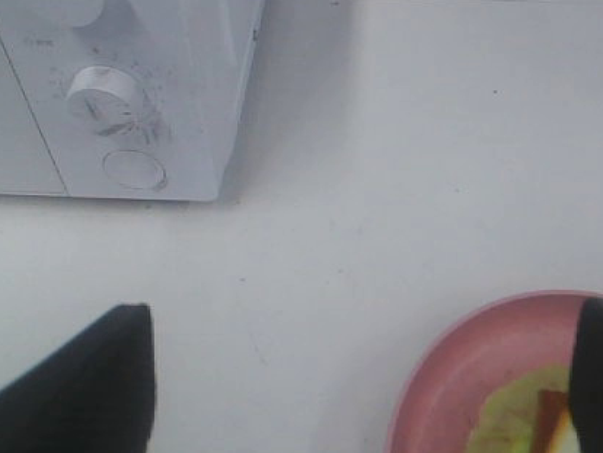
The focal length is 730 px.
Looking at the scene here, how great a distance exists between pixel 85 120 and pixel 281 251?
142mm

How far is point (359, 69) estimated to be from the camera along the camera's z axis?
55.9 centimetres

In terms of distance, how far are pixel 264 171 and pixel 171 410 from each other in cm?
17.1

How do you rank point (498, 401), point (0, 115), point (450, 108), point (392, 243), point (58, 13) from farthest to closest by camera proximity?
point (450, 108)
point (392, 243)
point (0, 115)
point (498, 401)
point (58, 13)

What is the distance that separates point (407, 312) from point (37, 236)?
9.23 inches

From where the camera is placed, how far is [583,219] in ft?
1.52

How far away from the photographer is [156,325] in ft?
1.42

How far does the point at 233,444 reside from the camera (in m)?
0.39

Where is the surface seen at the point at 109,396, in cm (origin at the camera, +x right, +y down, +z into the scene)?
(-2.5, 2.3, 10.3)

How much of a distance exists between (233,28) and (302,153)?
0.10 m

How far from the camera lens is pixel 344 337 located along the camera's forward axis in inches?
16.61

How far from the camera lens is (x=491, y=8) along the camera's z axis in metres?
0.60

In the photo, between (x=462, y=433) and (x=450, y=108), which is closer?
(x=462, y=433)

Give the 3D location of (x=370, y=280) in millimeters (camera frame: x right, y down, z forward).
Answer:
(42, 33, 443)

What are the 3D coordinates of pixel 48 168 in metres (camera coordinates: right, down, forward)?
(-0.149, -0.035, 0.448)

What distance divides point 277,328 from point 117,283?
0.10 m

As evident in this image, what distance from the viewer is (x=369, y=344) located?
1.371ft

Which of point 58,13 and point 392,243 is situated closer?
point 58,13

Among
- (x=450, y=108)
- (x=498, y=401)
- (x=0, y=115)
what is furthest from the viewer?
(x=450, y=108)

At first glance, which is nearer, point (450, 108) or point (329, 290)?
point (329, 290)

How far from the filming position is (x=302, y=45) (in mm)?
577

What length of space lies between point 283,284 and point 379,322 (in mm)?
63

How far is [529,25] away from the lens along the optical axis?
0.58 metres
